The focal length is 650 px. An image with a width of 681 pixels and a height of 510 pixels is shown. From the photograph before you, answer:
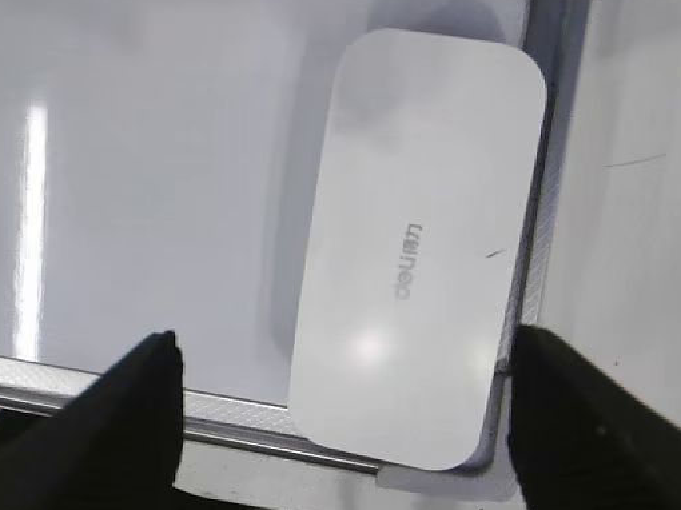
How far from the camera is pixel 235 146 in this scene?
0.749ft

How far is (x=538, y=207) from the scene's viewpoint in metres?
0.207

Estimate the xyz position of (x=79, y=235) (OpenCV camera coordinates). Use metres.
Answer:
(-0.096, -0.007, 0.243)

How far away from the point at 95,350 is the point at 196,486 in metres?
0.067

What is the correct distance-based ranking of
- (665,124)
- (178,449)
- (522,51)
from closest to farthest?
(178,449), (522,51), (665,124)

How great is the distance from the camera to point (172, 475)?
0.118 m

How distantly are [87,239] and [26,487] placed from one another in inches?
7.17

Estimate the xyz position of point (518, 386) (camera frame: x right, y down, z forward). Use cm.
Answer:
(3.1, 2.3, 11.5)

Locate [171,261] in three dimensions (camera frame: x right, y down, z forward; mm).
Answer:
(-61, 2, 239)

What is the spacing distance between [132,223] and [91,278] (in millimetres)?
27

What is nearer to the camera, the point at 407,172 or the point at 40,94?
the point at 407,172

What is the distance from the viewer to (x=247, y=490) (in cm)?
26.0

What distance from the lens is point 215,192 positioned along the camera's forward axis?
9.14 inches

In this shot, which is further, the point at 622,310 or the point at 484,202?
the point at 622,310

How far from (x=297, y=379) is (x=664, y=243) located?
13.1cm

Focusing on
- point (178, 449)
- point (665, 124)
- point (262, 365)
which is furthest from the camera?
point (262, 365)

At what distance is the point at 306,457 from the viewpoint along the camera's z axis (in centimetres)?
23.5

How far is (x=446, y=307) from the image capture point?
20.0cm

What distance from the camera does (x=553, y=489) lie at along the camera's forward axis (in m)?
0.102

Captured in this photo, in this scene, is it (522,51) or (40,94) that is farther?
(40,94)

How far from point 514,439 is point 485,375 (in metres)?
0.084

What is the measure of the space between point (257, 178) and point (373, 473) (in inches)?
4.44

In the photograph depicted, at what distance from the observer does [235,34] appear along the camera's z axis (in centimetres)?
22.2
